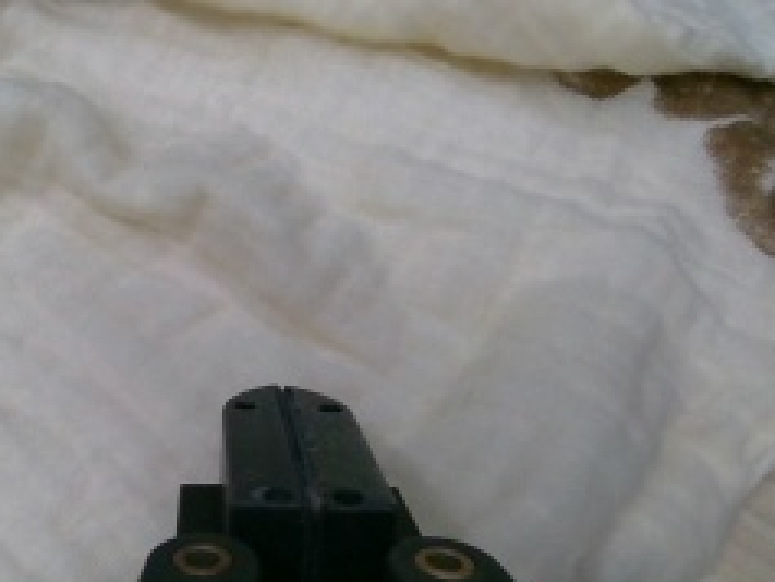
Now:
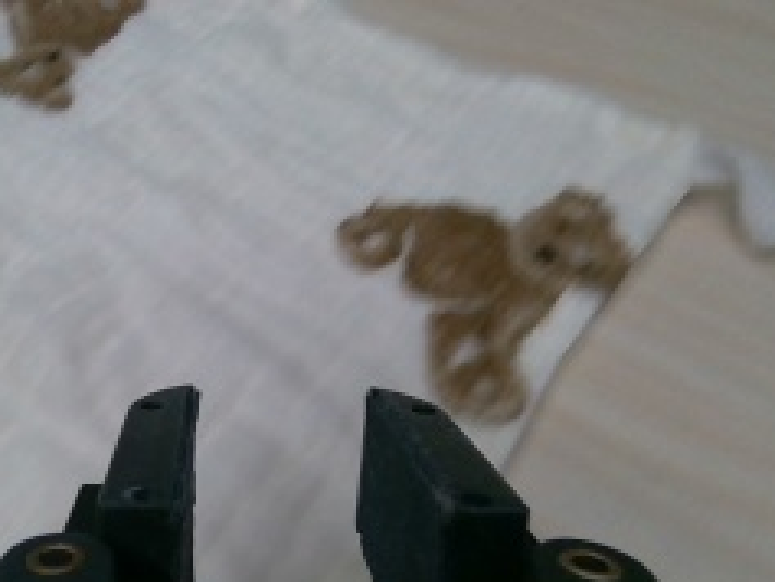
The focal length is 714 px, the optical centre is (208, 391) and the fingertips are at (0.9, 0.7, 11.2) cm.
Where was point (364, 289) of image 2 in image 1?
[612, 116]
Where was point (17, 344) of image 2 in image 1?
[194, 221]
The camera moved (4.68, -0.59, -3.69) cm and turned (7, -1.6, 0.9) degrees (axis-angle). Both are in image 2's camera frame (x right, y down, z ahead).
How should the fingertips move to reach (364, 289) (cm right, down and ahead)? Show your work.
Same point in image 1: (612, 116)
Lens distortion: small
Corrected for the turn = (612, 116) rotated by (-7, 1.6, -0.9) degrees = (619, 202)
Disparity in x = 619 - 364 = 255 px
Pixels from centre = 619 - 208 = 411 px
Depth = (focal length * move right - pixels from centre * move ahead) / disparity = (714 * 4.68 - 411 * (-3.69)) / 255 = (3341.52 - (-1516.59)) / 255 = 4858.11 / 255 = 19.1 cm
Right of the camera = (x - centre x) * depth / focal length = (364 - 208) * 19.1 / 714 = 4.2 cm
Down from the camera = (y - centre y) * depth / focal length = (289 - 391) * 19.1 / 714 = -2.7 cm
Offset = (right, down, depth) - fingertips = (4.2, -2.7, 19.1) - (0.9, 0.7, 11.2) = (3.3, -3.4, 7.9) cm
Between the fingers? no
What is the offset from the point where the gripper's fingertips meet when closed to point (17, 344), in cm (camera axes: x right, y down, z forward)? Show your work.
Same point in image 1: (194, 221)
Lens distortion: small
Corrected for the turn = (194, 221) rotated by (-7, 1.6, -0.9) degrees = (212, 311)
Disparity in x = 212 - 17 = 195 px
Pixels from centre = 212 - 208 = 4 px
Depth = (focal length * move right - pixels from centre * move ahead) / disparity = (714 * 4.68 - 4 * (-3.69)) / 195 = (3341.52 - (-14.76)) / 195 = 3356.28 / 195 = 17.2 cm
Right of the camera = (x - centre x) * depth / focal length = (17 - 208) * 17.2 / 714 = -4.6 cm
Down from the camera = (y - centre y) * depth / focal length = (344 - 391) * 17.2 / 714 = -1.1 cm
Offset = (right, down, depth) - fingertips = (-4.6, -1.1, 17.2) - (0.9, 0.7, 11.2) = (-5.5, -1.8, 6.0) cm
Between the fingers? no
